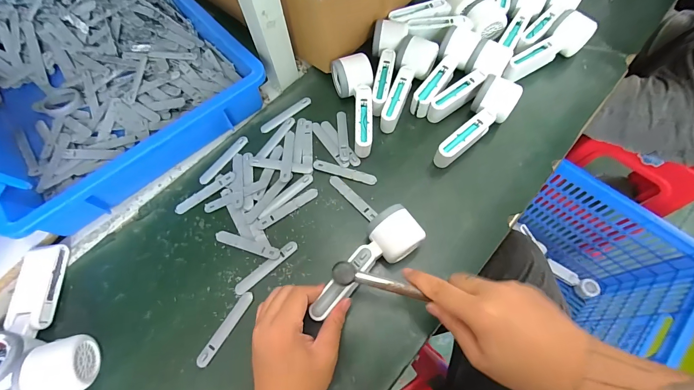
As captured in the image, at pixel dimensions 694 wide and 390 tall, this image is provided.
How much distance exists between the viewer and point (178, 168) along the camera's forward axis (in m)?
0.484

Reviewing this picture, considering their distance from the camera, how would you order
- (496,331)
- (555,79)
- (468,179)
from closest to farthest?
(496,331), (468,179), (555,79)

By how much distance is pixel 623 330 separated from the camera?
32.70 inches

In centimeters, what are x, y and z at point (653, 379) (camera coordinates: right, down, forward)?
(22.4, 13.5, 23.0)

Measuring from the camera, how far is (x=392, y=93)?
478 mm

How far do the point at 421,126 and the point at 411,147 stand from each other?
4.4 centimetres

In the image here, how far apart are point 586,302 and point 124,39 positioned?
1426mm

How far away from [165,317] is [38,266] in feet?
0.588

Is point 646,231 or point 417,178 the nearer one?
point 417,178

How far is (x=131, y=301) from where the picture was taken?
414mm

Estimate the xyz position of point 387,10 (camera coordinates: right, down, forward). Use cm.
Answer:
(7.0, -32.0, 54.6)

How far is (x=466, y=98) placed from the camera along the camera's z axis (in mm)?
493

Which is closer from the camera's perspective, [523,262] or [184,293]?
[184,293]

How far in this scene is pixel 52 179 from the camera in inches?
18.25

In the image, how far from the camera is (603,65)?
20.61 inches

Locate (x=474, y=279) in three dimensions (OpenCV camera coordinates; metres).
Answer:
(0.126, 0.083, 0.310)

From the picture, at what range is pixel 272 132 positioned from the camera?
504 millimetres

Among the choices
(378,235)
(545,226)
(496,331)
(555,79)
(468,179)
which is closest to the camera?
(496,331)

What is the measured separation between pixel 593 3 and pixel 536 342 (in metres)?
0.746

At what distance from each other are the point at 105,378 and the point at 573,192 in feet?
3.492

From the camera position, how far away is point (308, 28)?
46.5 centimetres

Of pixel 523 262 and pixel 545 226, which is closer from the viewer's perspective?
pixel 523 262

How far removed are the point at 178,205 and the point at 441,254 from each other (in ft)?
1.241
